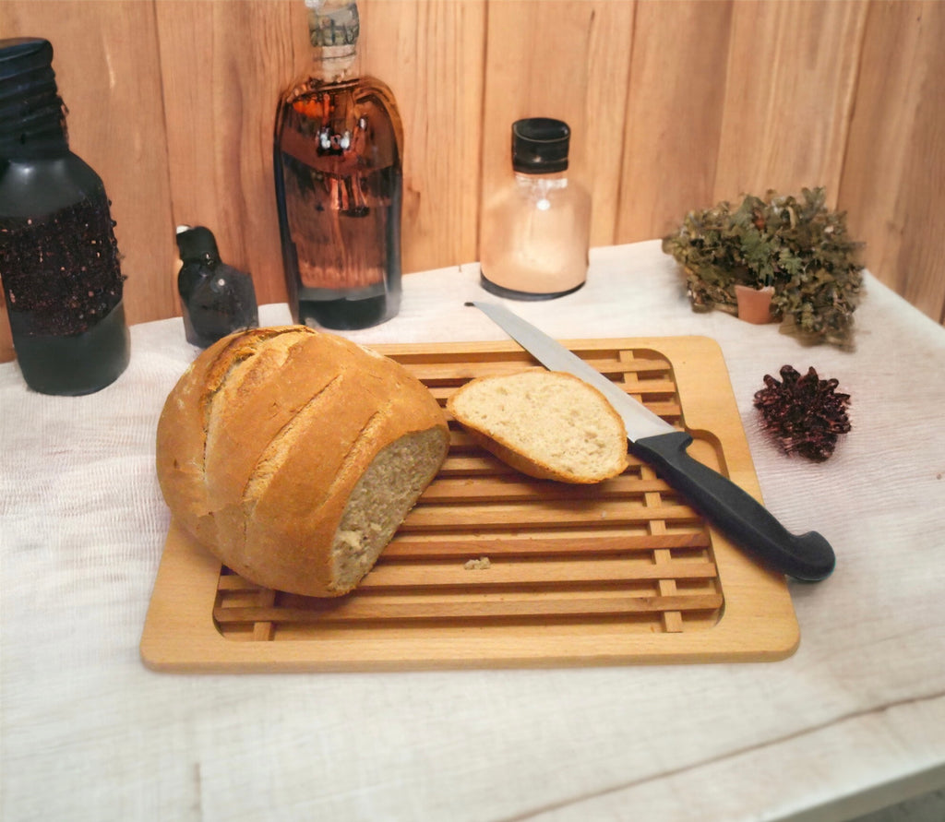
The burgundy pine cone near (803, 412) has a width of 2.5 inches.
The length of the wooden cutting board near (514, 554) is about 14.7 inches.
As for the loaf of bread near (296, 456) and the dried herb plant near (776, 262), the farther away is the dried herb plant.
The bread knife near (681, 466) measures 1.2 inches across.
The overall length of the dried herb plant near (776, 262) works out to 6.0 inches.
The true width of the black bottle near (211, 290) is 2.0 inches.
